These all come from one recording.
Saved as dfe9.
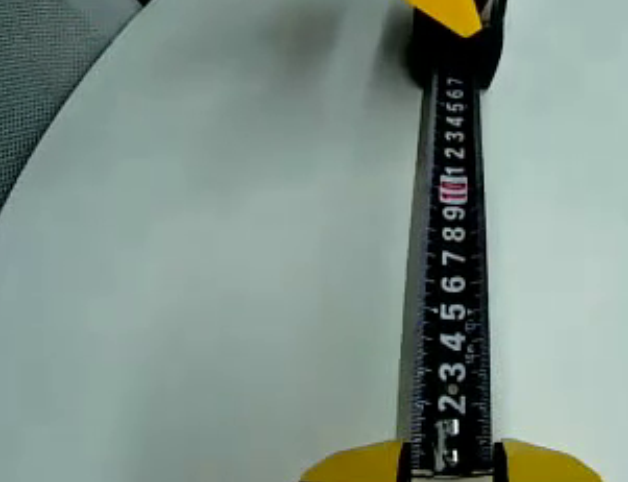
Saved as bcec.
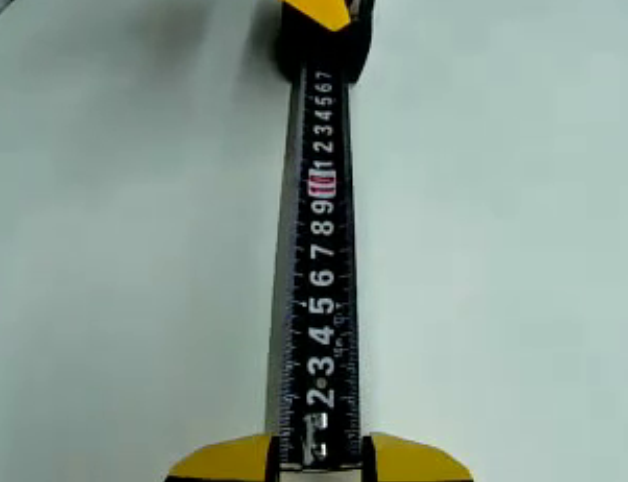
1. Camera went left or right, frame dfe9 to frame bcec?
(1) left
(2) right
2
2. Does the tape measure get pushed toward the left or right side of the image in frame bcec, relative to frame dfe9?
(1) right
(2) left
2
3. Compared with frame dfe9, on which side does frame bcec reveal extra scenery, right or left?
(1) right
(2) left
1
